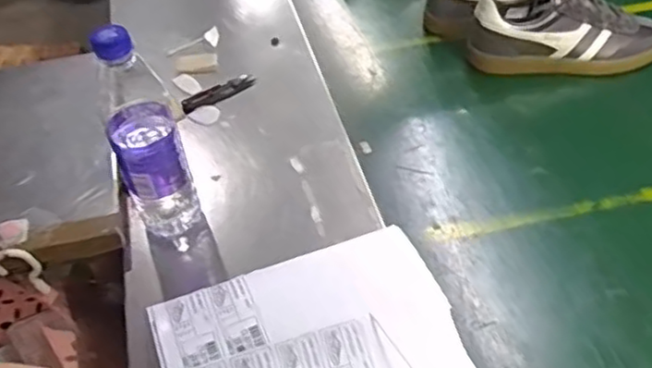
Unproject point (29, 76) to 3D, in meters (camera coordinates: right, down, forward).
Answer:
(-0.372, -0.135, 0.833)

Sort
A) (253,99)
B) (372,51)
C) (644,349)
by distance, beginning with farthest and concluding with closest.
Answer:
(372,51)
(253,99)
(644,349)

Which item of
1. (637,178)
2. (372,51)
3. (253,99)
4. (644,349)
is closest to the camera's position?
(644,349)

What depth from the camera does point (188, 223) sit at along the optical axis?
69.1cm

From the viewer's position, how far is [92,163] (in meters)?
0.72

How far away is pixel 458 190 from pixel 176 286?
0.33 m

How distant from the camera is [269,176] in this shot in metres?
0.74

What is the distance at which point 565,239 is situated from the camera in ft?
2.30

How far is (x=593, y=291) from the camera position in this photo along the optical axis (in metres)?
0.66

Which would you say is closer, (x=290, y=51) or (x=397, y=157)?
(x=397, y=157)

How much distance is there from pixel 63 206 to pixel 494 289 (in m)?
0.45

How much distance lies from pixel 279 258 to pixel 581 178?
0.36m

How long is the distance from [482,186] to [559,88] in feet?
0.83

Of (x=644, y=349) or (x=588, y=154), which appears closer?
(x=644, y=349)

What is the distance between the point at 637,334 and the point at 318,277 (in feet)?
1.01

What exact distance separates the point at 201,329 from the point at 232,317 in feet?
0.10

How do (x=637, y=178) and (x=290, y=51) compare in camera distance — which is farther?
(x=290, y=51)

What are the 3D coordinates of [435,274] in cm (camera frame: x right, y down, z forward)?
(11.1, 9.1, 67.2)

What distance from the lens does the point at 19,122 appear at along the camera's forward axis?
0.79 metres

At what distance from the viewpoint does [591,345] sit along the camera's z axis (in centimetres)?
61.9

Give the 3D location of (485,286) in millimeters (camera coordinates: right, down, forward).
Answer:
(160, 103, 668)

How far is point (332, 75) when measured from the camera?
0.93 meters

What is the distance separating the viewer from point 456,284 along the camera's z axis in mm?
667
